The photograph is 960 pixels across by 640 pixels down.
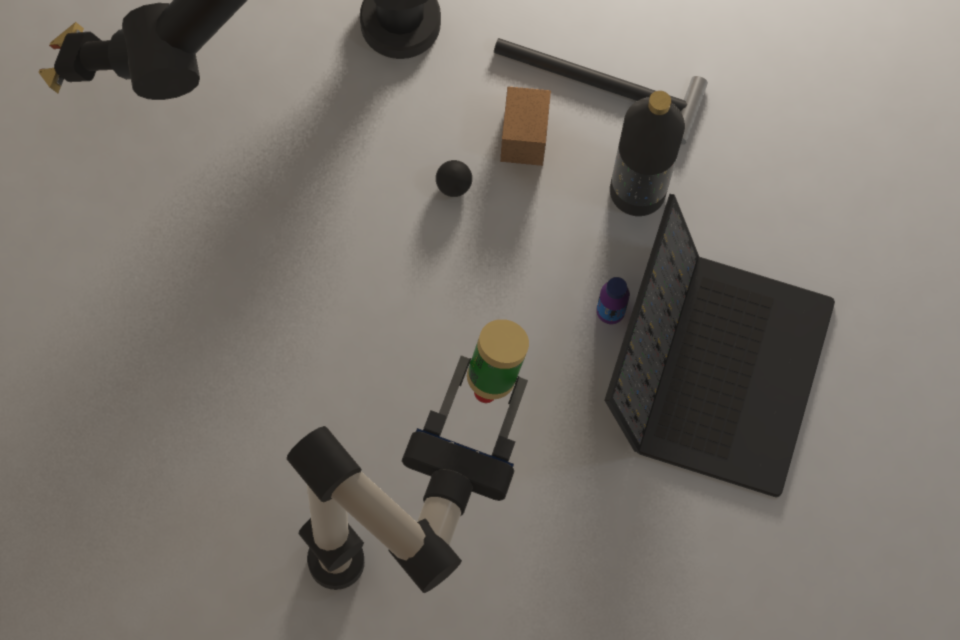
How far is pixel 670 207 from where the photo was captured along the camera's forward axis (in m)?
2.71

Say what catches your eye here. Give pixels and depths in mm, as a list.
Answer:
- laptop (716, 364): 2831 mm

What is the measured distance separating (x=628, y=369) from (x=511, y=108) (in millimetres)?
479

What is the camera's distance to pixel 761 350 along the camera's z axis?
111.86 inches

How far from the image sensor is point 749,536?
275.7cm

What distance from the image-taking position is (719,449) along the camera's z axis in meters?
2.79

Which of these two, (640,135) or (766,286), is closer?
(640,135)

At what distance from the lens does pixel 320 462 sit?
2.23 metres

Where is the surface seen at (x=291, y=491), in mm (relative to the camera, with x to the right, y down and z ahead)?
(-274, 249, 2764)

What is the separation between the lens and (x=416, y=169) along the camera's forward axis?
2.94 metres

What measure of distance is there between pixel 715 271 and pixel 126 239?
895 mm

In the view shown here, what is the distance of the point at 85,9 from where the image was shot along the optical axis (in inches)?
119.02

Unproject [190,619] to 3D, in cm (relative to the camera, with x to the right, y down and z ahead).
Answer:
(-41.0, 42.4, 269.8)

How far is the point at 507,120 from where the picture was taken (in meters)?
2.88

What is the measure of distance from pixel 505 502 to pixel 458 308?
0.31 meters

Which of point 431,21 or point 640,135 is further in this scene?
point 431,21

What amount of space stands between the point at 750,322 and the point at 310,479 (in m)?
0.88

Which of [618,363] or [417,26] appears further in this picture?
[417,26]
